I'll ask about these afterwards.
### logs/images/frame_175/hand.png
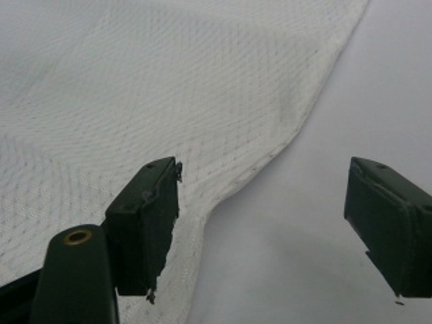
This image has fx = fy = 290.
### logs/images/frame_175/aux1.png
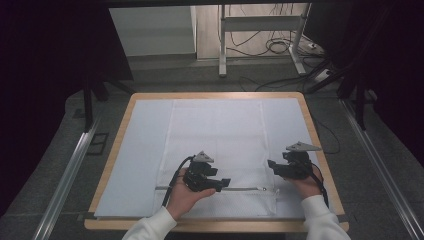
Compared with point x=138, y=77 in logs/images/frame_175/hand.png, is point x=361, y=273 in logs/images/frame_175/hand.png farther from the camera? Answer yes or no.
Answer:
no
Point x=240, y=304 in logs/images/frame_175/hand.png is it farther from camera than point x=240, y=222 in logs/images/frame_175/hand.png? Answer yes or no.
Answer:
no
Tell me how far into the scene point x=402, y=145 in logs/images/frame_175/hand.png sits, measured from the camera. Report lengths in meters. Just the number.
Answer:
0.160
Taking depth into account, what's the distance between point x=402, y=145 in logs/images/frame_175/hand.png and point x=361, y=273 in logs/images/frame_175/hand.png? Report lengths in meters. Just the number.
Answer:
0.079
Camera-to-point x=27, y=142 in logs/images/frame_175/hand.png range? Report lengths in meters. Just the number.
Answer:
0.189
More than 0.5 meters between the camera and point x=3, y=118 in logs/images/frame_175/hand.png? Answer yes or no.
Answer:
no
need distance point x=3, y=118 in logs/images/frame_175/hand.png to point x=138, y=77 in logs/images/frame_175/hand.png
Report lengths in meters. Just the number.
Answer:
0.093
